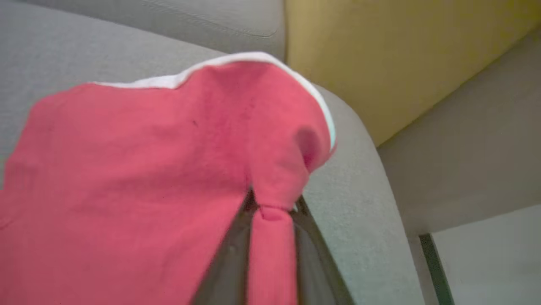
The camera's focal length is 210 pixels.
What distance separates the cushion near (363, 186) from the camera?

24.2 centimeters

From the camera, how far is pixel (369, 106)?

39.3 centimeters

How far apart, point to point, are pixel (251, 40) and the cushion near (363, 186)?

30.4 centimeters

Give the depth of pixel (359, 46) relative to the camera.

30.8 centimeters

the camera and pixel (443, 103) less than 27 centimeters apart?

nope

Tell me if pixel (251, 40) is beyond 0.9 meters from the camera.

nope

